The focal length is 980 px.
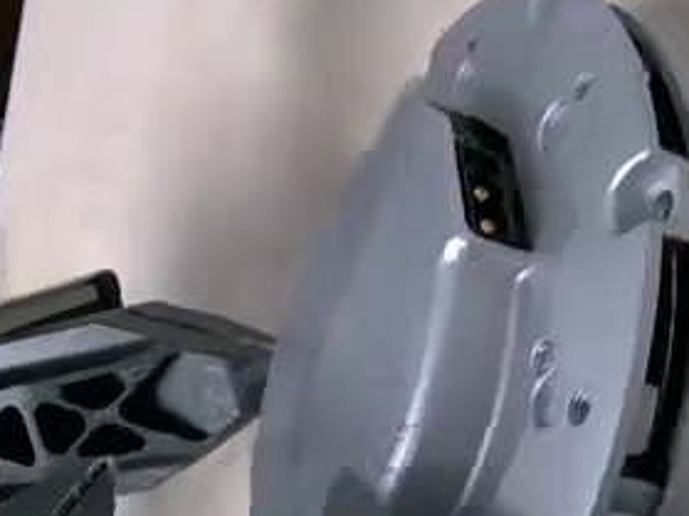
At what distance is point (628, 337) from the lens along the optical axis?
0.240ft

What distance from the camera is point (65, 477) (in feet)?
0.296

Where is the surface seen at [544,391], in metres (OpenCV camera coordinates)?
(0.017, 0.011, 0.081)

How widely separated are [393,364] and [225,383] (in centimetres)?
5.7

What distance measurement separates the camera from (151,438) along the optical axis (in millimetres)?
146

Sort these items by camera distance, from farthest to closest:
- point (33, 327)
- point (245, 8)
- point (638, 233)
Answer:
point (245, 8) → point (33, 327) → point (638, 233)

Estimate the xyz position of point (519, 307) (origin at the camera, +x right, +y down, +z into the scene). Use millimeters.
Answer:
(15, 4, 86)

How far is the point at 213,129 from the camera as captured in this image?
0.261 metres

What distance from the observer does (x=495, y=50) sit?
105 mm

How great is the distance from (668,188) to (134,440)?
96mm

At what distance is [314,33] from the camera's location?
22.1 cm

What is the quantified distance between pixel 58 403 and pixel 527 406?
0.085 m

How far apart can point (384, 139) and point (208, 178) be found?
15.1 centimetres

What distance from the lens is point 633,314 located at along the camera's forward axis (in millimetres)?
74

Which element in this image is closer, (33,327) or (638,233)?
(638,233)

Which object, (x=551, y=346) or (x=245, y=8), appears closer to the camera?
(x=551, y=346)

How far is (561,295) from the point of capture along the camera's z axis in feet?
0.273

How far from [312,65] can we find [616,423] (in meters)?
0.160

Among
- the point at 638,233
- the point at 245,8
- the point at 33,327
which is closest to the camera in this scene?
the point at 638,233

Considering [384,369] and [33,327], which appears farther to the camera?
[33,327]

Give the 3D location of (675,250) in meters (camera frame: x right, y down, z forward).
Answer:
(0.025, 0.000, 0.076)

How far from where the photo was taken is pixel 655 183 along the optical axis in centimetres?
7.8
